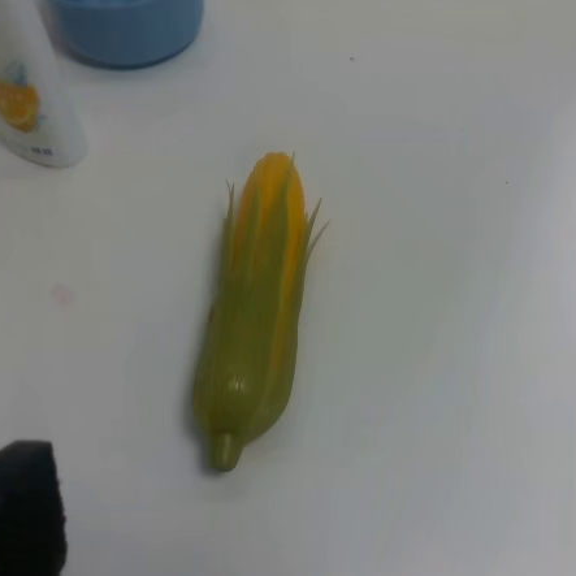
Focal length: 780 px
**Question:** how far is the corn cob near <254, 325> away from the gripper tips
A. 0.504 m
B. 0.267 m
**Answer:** B.

